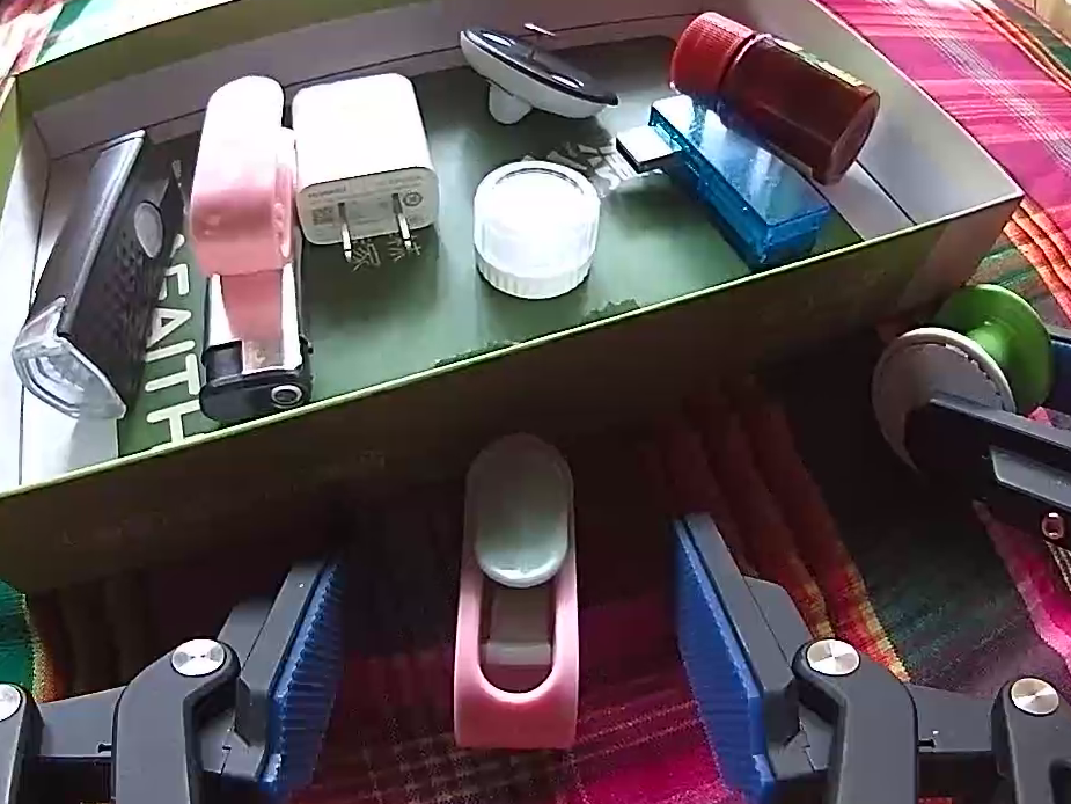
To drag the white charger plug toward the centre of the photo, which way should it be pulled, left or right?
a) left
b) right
b) right
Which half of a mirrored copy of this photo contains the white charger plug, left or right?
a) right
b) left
a) right
